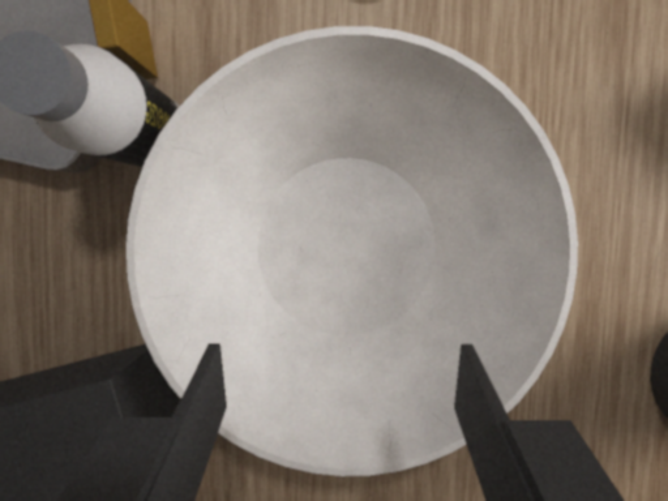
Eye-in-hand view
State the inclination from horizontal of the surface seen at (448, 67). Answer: 71°.
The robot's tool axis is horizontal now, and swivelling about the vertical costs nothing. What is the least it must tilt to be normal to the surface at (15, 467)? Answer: 90°.
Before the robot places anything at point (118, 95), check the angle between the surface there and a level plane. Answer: 67°.
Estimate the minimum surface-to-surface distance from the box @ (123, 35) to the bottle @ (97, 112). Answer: 0.3 in.
